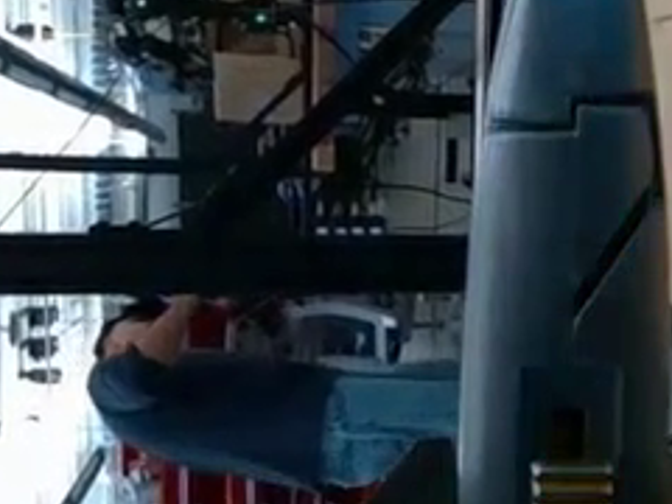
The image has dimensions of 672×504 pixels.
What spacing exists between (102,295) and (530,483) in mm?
549

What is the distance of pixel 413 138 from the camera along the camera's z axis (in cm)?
304.8

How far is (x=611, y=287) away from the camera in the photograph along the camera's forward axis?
0.073 metres

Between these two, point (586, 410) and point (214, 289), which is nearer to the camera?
point (586, 410)

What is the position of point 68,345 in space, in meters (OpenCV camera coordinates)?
(-1.297, 0.471, 4.667)

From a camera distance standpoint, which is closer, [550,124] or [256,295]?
[550,124]

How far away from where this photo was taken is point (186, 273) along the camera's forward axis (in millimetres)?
597

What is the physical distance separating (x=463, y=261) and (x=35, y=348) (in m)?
4.341

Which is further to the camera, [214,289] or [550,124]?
[214,289]

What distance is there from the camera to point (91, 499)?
4.480 meters

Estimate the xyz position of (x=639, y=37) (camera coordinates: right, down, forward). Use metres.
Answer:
(0.025, -0.018, 0.074)

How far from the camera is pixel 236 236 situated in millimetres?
602

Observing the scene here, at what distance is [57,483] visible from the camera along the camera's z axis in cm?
446.7

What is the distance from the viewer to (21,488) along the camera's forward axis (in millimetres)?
4412

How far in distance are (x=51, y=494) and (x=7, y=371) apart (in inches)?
24.96

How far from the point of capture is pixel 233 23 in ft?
7.593

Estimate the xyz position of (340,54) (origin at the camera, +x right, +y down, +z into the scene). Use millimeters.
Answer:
(17, -422, 2020)

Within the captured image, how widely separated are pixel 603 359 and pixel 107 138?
4.470 metres

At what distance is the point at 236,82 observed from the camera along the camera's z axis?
231.2 cm

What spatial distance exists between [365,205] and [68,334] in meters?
2.834
